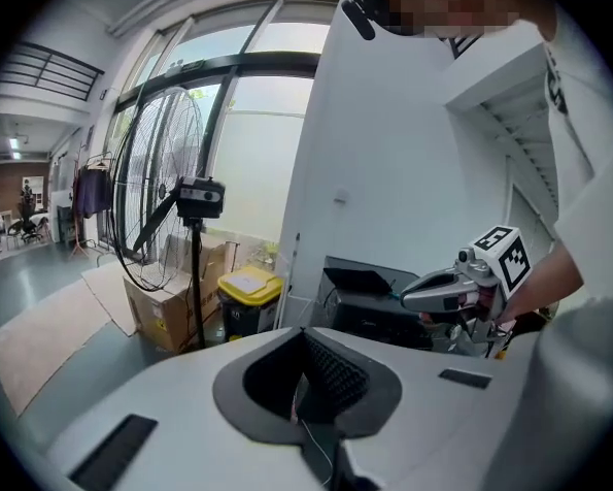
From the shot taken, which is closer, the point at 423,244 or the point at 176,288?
the point at 176,288

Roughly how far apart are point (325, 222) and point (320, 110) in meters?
0.821

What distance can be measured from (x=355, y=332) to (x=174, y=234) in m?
1.434

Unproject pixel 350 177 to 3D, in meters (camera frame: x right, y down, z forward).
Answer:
(0.308, -0.474, 1.026)

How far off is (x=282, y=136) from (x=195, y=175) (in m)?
0.965

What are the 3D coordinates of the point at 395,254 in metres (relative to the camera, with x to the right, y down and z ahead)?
(0.691, 0.065, 1.121)

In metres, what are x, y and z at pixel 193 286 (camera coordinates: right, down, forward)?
(-0.545, 0.192, 0.639)

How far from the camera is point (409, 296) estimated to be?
0.181 meters

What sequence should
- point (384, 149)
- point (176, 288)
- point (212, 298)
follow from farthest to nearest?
point (212, 298) > point (384, 149) > point (176, 288)

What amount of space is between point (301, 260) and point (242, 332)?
669 mm

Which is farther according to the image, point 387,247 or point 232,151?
point 232,151

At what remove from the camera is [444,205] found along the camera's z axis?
101.7 centimetres

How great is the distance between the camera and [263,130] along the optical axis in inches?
49.42

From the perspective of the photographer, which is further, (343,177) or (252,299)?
(343,177)

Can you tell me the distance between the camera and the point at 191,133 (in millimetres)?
1262

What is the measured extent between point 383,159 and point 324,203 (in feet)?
1.803

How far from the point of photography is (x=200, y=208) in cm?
51.9

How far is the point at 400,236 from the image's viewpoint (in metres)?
1.091

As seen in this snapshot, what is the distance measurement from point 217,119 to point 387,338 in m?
2.065

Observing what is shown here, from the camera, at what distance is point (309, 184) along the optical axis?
1048mm

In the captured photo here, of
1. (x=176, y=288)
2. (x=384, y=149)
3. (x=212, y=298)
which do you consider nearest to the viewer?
(x=176, y=288)

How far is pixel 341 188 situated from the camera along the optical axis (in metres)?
1.044

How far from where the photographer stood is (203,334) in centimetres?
70.7
